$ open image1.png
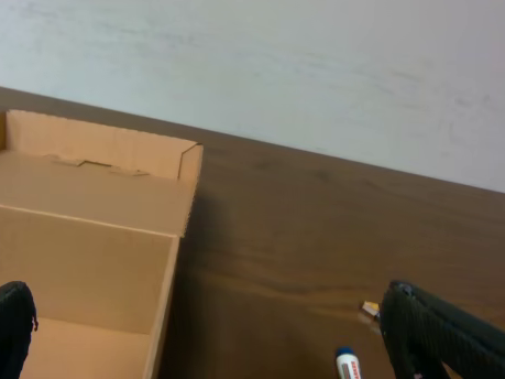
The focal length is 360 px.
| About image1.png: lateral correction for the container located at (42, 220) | Left. |
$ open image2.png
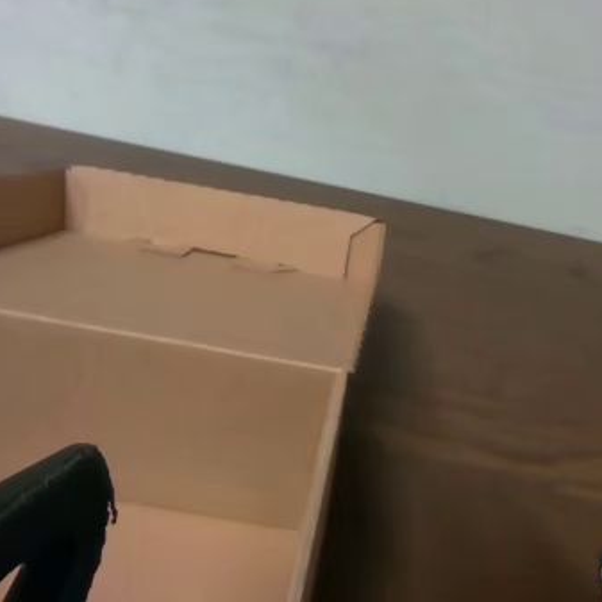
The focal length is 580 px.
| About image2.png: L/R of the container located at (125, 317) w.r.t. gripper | Left. |
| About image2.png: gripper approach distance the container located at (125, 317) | 14 cm. |
